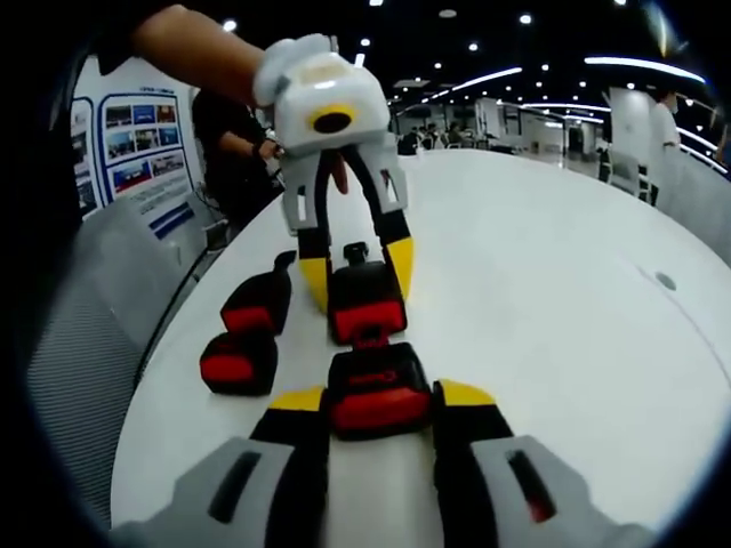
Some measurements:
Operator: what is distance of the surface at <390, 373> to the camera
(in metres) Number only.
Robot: 0.107
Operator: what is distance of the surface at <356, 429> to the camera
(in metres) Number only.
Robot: 0.096
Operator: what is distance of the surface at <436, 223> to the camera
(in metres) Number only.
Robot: 0.322
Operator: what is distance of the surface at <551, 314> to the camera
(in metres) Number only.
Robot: 0.150
